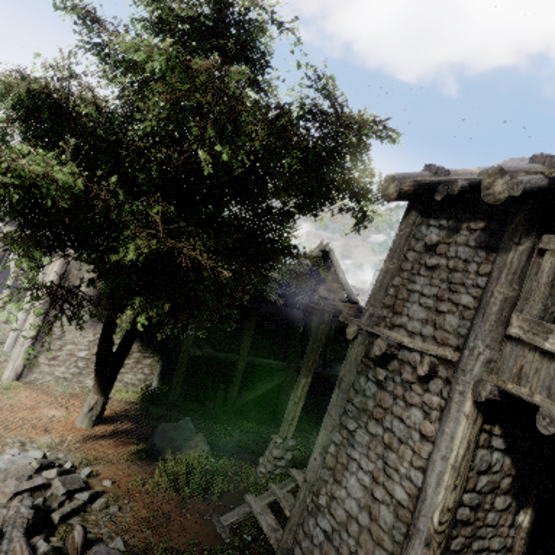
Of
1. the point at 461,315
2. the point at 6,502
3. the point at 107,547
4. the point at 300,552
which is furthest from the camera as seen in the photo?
the point at 6,502

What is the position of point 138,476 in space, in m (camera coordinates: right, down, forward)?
(-3.30, 4.83, 12.90)

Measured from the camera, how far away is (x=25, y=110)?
9955mm

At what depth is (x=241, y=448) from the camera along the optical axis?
1623cm

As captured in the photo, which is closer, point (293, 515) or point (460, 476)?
point (460, 476)

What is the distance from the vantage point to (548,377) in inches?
222

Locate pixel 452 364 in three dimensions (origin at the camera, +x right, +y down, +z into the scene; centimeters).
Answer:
(266, 128, 684)

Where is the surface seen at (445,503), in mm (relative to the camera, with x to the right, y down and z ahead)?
(2279, 2966, 6294)

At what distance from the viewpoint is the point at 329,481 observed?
8.43 m

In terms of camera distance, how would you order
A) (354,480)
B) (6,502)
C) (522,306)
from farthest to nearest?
(6,502), (354,480), (522,306)

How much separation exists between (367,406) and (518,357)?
9.58 feet

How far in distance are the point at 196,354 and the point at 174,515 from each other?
26.4ft

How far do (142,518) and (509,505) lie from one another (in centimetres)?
755

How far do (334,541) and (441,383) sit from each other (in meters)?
3.13

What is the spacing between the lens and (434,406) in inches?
269

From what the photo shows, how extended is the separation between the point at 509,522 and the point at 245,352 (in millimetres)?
13973

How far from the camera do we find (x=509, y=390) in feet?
19.4

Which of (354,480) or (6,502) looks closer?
(354,480)

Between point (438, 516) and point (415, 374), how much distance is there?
1.96m

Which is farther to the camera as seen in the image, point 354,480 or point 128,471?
point 128,471

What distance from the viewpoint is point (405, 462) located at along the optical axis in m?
7.08

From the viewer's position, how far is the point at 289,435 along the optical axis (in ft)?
42.7

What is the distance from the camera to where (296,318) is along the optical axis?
833 inches
